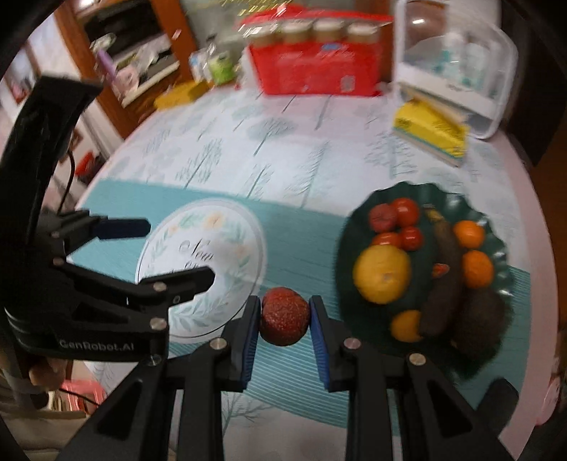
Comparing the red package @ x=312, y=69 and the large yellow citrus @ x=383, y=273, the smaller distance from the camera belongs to the large yellow citrus.
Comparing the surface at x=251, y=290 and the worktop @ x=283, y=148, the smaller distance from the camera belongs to the surface at x=251, y=290.
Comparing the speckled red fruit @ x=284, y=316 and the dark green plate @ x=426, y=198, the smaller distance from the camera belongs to the speckled red fruit.
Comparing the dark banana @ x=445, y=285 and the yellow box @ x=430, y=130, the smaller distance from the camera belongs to the dark banana.
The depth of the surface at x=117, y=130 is 40 inches.
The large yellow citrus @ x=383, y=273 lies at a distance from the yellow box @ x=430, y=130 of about 11 inches.
